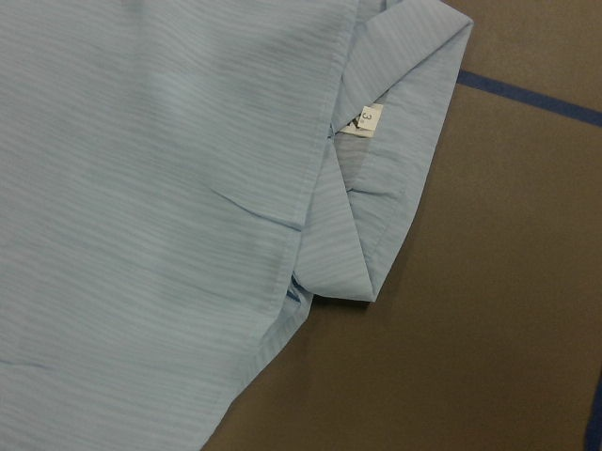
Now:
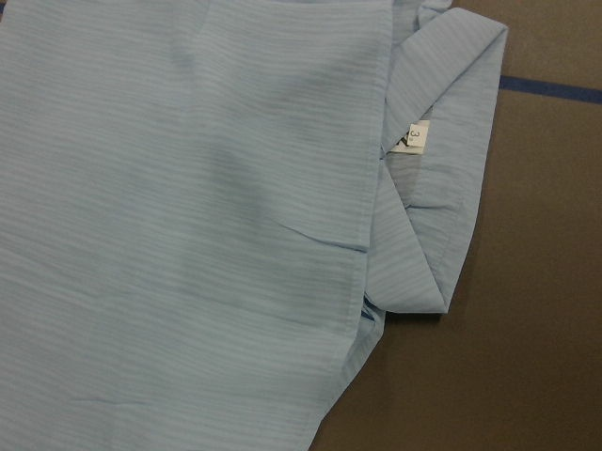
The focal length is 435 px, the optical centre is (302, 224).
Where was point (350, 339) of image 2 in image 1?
[271, 318]
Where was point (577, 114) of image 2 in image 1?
[528, 118]
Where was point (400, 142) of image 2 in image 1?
[351, 123]
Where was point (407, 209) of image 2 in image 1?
[349, 192]
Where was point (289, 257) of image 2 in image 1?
[220, 228]
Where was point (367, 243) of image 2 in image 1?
[302, 222]
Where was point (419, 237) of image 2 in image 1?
[356, 222]
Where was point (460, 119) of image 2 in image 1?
[413, 107]
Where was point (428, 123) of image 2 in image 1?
[381, 107]
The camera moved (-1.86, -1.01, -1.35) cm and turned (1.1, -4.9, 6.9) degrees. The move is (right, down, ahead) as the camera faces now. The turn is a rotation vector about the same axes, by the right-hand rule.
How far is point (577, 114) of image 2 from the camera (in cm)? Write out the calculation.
Same point in image 1: (528, 118)
Lens distortion: small
Without the rotation = (528, 118) rotated by (-1.1, 4.9, -6.9) degrees = (561, 92)
Disparity in y = 92 - 114 = -22 px
Pixels from centre = 92 - 224 = -132 px
Depth = (focal length × move down - pixels from centre × move ahead) / disparity = (435 × (-1.01) - (-132) × (-1.35)) / (-22) = (-439.35 - 178.2) / (-22) = -617.55 / (-22) = 28.1 cm
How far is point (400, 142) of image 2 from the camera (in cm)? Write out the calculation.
Same point in image 1: (351, 123)
Lens distortion: small
Without the rotation = (351, 123) rotated by (-1.1, 4.9, -6.9) degrees = (377, 123)
Disparity in x = 377 - 400 = -23 px
Pixels from centre = 377 - 302 = 75 px
Depth = (focal length × move right - pixels from centre × move ahead) / disparity = (435 × (-1.86) - 75 × (-1.35)) / (-23) = (-809.1 - (-101.25)) / (-23) = -707.85 / (-23) = 30.8 cm
